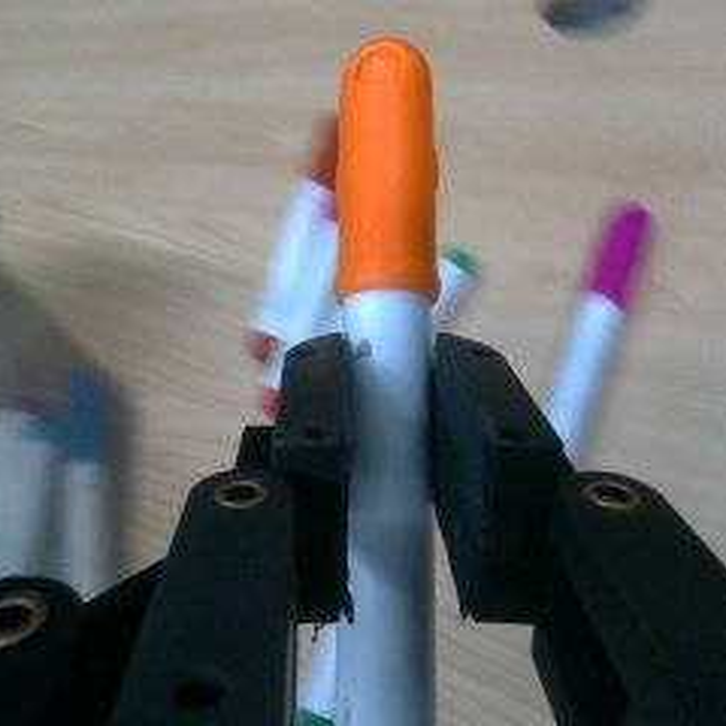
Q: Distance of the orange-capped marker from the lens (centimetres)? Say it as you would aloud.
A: ten centimetres
